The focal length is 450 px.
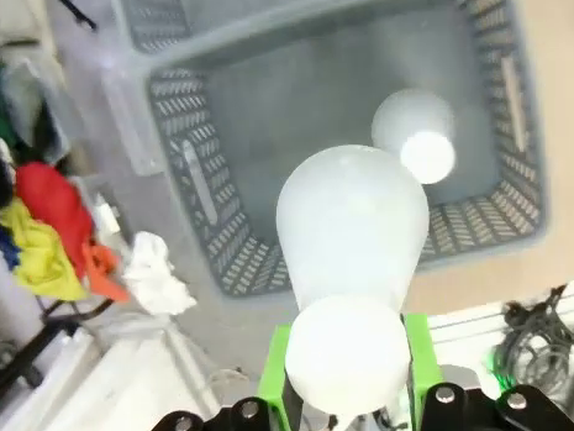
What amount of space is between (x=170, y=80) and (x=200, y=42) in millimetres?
72

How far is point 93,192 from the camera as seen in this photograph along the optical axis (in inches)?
57.33

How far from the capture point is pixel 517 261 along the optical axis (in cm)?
47.3

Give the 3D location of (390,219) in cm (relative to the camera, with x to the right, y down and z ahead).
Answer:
(4.5, 0.2, 19.2)

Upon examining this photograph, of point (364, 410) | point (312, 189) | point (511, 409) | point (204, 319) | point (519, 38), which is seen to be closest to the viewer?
point (511, 409)

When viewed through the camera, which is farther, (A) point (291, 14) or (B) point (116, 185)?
(B) point (116, 185)

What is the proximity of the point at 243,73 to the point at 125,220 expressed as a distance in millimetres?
1268

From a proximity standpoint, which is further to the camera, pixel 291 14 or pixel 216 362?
pixel 216 362

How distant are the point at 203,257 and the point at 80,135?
1.320m

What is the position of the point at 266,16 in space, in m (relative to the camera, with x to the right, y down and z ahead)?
(-0.017, -0.149, 0.314)

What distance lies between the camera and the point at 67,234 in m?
1.366

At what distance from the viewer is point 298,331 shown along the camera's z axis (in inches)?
5.00

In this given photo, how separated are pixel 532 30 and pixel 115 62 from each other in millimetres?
1342

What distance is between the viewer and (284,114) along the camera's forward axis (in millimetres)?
460

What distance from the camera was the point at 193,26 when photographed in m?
0.439

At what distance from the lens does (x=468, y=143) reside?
1.426 feet

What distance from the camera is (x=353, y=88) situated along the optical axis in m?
0.438

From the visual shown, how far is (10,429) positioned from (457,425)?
1746 millimetres

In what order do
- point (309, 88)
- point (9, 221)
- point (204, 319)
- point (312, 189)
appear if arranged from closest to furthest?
point (312, 189), point (309, 88), point (9, 221), point (204, 319)

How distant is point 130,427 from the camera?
4.163 feet

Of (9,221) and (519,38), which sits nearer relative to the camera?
(519,38)

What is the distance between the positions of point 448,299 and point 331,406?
16.53 inches

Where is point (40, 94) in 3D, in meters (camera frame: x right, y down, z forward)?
(-0.838, -0.409, 1.323)
